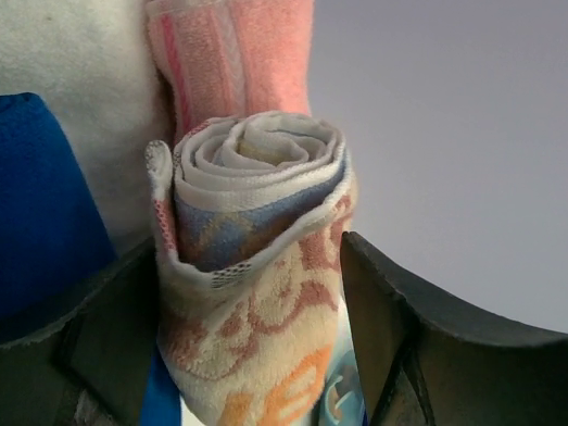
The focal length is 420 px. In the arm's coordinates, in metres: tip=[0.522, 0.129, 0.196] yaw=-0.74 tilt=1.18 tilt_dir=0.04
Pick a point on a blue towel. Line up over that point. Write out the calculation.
Blue towel: at (15, 233)
Going straight down, the gripper lands at: (256, 238)
Offset right in the picture ≈ -0.057 m
Offset up in the picture ≈ 0.009 m
Picture right, in the arm's axes = (cos(yaw), sin(yaw)) = (cos(-0.74), sin(-0.74)) = (0.738, -0.674)
Picture up, in the arm's axes = (-sin(yaw), cos(yaw)) = (0.674, 0.738)
Move = offset right · picture right + offset up · picture up = -0.057 · (0.738, -0.674) + 0.009 · (0.674, 0.738) = (-0.036, 0.045) m
Target = tip + move = (0.522, 0.129) + (-0.036, 0.045) = (0.486, 0.174) m
Length of the move = √((-0.036)² + 0.045²) = 0.058 m
Lined up before moving (within 0.02 m)? 0.058 ≥ 0.02, so no
